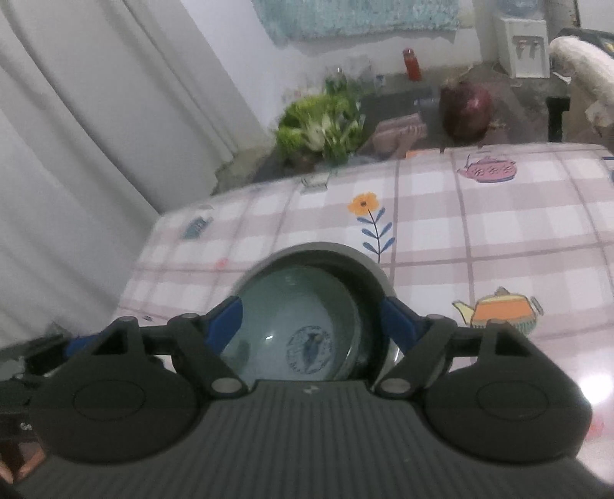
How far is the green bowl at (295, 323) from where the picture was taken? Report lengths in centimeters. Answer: around 23.9 cm
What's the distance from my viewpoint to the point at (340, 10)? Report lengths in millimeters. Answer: around 1351 mm
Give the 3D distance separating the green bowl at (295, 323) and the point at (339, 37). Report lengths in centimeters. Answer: around 186.6 cm
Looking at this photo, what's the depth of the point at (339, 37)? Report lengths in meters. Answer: around 1.521 m
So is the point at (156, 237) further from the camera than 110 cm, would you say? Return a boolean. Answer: false
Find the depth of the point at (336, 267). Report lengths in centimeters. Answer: around 23.1 cm
